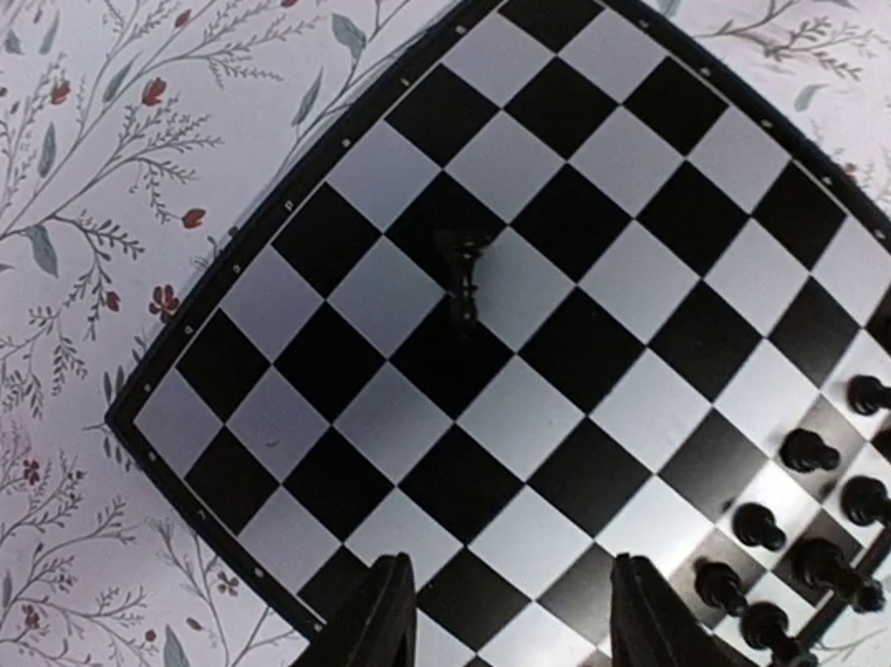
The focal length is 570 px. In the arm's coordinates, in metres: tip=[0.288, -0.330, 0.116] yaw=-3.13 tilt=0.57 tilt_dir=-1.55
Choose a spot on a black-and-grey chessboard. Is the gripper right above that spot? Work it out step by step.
Black-and-grey chessboard: at (691, 282)
Where the gripper would land: (516, 479)
Offset right in the image ≈ 0.062 m
Offset up in the image ≈ 0.068 m
Image right, in the arm's axes = (cos(yaw), sin(yaw)) = (cos(-3.13), sin(-3.13)) = (-1.000, -0.012)
Image up, in the arm's axes = (-sin(yaw), cos(yaw)) = (0.012, -1.000)
Move = offset right × image right + offset up × image up = 0.062 × (-1.000, -0.012) + 0.068 × (0.012, -1.000) = (-0.061, -0.069) m
Target = tip + move = (0.288, -0.330) + (-0.061, -0.069) = (0.227, -0.399) m
Distance to move = √((-0.061)² + (-0.069)²) = 0.092 m
Lined up (within 0.02 m)? 0.092 ≥ 0.02, so no
